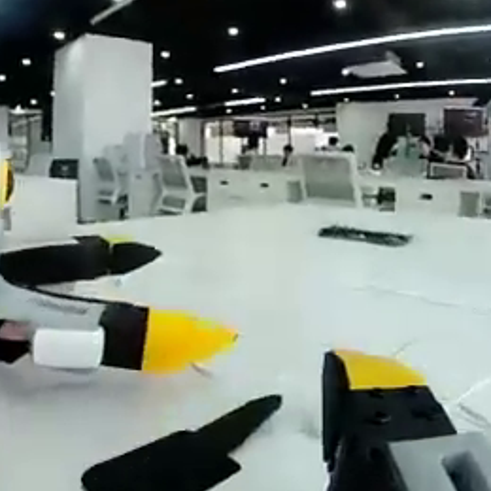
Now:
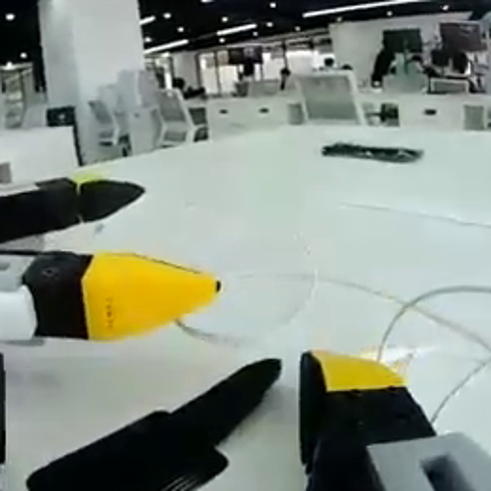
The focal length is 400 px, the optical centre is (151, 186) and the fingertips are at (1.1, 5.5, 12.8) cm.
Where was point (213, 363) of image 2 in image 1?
[224, 397]
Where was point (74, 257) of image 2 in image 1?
[134, 308]
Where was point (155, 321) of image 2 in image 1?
[185, 359]
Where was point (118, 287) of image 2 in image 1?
[166, 334]
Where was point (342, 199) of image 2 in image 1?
[335, 277]
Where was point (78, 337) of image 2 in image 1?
[131, 368]
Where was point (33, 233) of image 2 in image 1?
[66, 280]
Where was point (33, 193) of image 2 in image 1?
[70, 246]
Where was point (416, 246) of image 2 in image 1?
[397, 320]
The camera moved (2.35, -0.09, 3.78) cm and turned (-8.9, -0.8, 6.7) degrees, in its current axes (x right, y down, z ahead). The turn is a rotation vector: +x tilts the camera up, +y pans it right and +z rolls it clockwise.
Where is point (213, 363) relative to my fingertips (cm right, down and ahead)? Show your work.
Same point in image 1: (224, 397)
Lens distortion: too large to triangulate
Depth by eye ≈ 15.0 cm
Right of the camera ≈ 2.5 cm
Down from the camera ≈ 7.2 cm
Offset = (right, down, depth) − fingertips = (2.5, 7.2, 15.0) − (1.1, 5.5, 12.8) = (1.4, 1.7, 2.2) cm
Between the fingers? no
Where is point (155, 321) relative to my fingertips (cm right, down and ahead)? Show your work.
Same point in image 1: (185, 359)
Lens distortion: too large to triangulate
Depth by eye ≈ 13.8 cm
Right of the camera ≈ 0.2 cm
Down from the camera ≈ 4.9 cm
Offset = (right, down, depth) − fingertips = (0.2, 4.9, 13.8) − (1.1, 5.5, 12.8) = (-0.9, -0.6, 1.0) cm
Between the fingers? maybe
